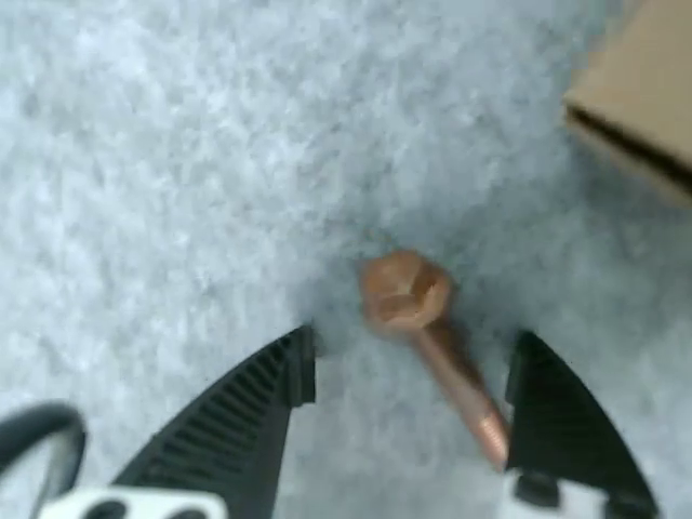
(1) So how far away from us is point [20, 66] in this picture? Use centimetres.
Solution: Maybe 9.6 cm.
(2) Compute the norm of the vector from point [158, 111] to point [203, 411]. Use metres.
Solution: 0.061 m
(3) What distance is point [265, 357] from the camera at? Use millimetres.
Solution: Depth: 111 mm.
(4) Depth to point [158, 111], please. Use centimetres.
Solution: Depth: 9.9 cm.
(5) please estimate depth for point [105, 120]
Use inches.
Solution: It's 4.0 in away.
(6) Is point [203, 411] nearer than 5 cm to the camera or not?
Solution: No
